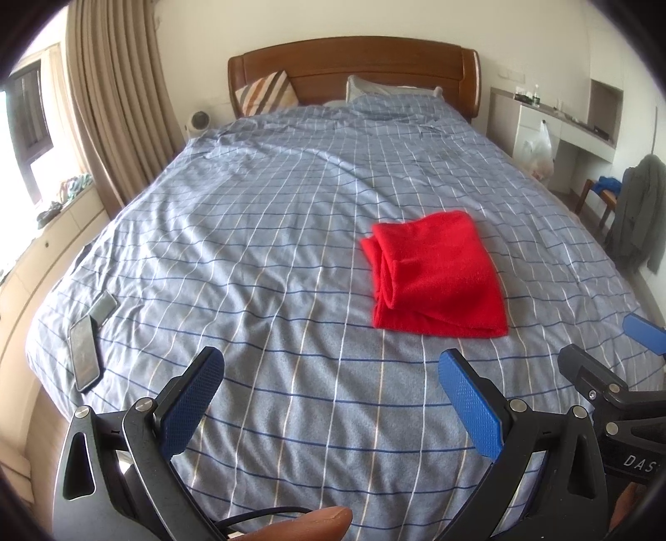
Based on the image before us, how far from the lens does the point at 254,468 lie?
211mm

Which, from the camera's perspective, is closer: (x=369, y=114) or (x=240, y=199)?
(x=240, y=199)

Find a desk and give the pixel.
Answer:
[554,121]

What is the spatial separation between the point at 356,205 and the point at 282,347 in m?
0.352

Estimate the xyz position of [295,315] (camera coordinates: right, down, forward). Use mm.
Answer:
(-46, 53, 346)

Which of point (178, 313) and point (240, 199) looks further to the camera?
point (240, 199)

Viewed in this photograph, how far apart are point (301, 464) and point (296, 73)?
6.550 feet

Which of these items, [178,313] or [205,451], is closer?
[205,451]

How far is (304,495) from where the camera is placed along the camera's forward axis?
19.5 cm

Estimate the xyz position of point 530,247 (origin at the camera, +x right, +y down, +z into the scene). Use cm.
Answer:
(41.1, -6.0, 40.2)

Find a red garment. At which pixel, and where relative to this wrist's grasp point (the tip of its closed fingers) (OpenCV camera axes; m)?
(435,275), offset (0.138, -0.037, 0.182)

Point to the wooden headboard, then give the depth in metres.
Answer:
[354,58], 1.258 metres

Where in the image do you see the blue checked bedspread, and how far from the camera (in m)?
[250, 233], 0.493 m

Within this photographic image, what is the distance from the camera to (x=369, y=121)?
109.3 centimetres

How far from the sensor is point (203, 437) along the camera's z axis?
0.228m

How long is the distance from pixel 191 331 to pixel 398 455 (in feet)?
1.026

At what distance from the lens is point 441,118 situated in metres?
1.092

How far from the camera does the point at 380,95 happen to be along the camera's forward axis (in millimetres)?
1252

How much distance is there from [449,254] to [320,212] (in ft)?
0.923

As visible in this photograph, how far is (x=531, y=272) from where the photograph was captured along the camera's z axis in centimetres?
36.3

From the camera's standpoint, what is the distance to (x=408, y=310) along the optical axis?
311 mm
